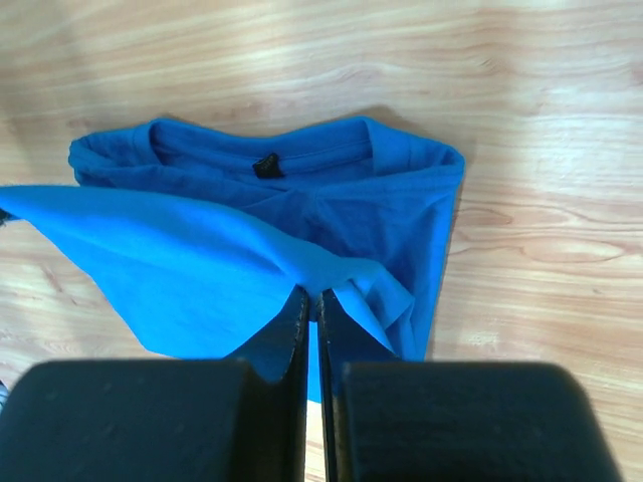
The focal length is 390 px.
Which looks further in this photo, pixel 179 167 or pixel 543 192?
pixel 179 167

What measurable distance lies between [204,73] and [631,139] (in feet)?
0.698

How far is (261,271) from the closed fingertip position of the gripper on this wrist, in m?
0.034

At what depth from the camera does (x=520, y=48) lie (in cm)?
16.0

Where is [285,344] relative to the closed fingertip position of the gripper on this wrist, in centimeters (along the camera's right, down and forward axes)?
(-0.6, 0.4, -6.1)

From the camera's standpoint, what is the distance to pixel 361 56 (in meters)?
0.186

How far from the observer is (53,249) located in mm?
383

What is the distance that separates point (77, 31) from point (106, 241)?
142mm

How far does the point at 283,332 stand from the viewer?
0.095 meters

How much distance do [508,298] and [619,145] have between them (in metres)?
0.094

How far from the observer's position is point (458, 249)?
0.215 metres

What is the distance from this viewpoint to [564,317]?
211 mm

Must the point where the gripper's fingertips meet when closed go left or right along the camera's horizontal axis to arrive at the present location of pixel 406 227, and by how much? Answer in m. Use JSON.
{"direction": "right", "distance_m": 0.049}

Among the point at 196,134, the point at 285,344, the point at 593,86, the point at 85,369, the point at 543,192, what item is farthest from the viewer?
the point at 196,134

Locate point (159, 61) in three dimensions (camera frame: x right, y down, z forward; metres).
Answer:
(-0.094, -0.106, 0.230)

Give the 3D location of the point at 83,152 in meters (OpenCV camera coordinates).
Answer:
(-0.168, -0.063, 0.277)

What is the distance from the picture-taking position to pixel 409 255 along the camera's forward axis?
0.217m

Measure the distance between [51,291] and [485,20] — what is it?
0.478 metres

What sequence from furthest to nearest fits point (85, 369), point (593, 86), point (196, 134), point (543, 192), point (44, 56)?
point (44, 56) > point (196, 134) > point (543, 192) > point (593, 86) > point (85, 369)

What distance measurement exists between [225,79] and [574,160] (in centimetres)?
18.2

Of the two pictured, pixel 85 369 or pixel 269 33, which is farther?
pixel 269 33

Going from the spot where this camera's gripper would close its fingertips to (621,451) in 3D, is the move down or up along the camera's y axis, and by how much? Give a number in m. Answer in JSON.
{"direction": "down", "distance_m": 0.112}

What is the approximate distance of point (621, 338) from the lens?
0.671 ft

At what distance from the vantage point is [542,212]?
0.189m

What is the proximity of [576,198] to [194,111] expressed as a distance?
0.213 m

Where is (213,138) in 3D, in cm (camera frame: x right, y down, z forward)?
(-6.3, -6.1, 23.5)

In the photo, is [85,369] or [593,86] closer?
[85,369]
